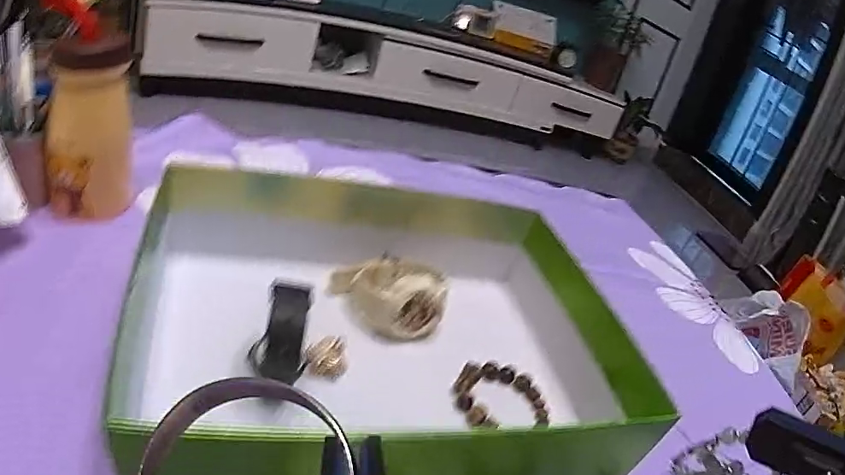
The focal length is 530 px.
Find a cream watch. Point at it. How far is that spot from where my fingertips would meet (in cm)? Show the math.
Where the fingertips would meet: at (347, 454), depth ≈ 13.1 cm
Cream watch: at (397, 300), depth ≈ 32.6 cm
Forward = object depth - fingertip depth = 32.6 - 13.1 = 19.5 cm
Right of the fingertips ≈ 3.1 cm
Down from the fingertips ≈ -4.5 cm
Distance = √(forward² + right² + down²) = √(19.5² + 3.1² + (-4.5)²) = 20.3 cm
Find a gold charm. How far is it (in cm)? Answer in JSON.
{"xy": [329, 355], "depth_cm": 30.8}
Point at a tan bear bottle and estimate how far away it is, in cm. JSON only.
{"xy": [87, 143], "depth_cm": 33.5}
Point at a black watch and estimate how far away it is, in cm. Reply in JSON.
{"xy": [283, 329], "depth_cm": 25.0}
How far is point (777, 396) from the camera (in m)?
0.411
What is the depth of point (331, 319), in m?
0.349
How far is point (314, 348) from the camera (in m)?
0.309
